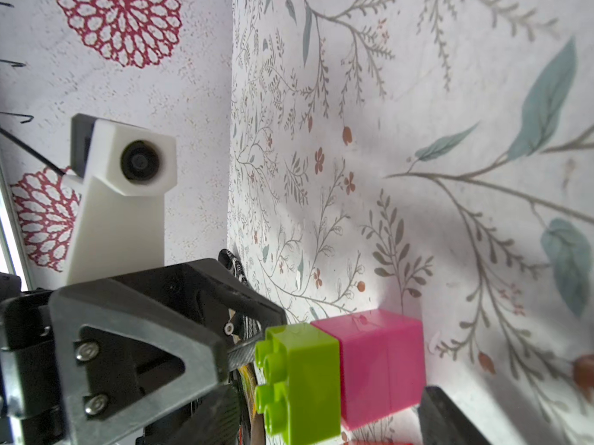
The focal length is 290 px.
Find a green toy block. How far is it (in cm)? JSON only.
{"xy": [297, 353], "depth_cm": 9.9}
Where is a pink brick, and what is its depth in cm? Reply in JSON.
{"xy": [381, 337], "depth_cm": 11.3}
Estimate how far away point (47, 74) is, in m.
0.47
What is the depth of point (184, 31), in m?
0.52
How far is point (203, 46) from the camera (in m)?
0.54
